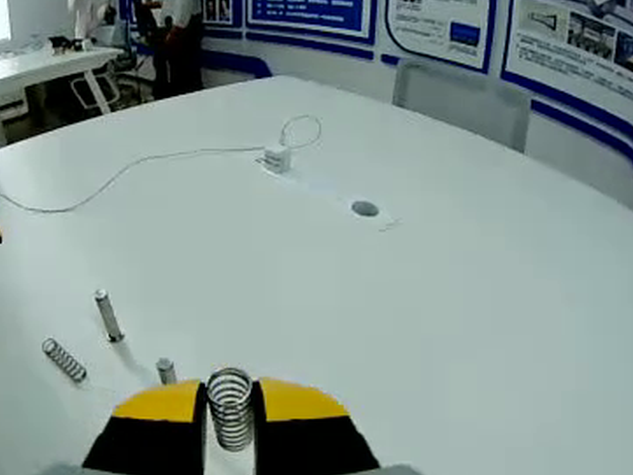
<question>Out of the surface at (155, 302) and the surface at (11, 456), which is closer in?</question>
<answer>surface at (11, 456)</answer>
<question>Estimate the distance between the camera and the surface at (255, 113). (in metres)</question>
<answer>0.855</answer>
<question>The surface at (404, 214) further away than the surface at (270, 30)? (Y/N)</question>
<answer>N</answer>
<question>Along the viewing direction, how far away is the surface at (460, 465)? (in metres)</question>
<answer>0.241</answer>
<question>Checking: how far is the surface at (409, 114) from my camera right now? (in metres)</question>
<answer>0.986</answer>
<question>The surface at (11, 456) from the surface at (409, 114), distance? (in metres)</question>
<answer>1.080</answer>
